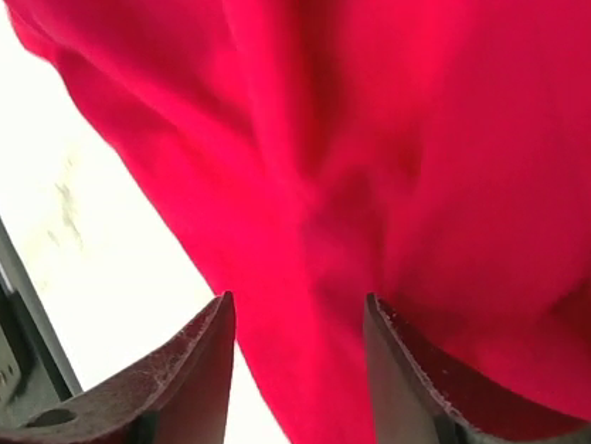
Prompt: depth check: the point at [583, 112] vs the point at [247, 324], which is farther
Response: point at [247, 324]

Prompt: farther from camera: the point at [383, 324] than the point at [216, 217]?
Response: No

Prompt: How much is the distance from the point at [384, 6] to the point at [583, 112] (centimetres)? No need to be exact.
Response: 6

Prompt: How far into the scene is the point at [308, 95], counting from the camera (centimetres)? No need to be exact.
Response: 15

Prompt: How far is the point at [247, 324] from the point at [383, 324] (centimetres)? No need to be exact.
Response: 9

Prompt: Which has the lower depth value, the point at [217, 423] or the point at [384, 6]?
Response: point at [217, 423]

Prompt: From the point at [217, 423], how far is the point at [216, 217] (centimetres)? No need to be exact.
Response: 10

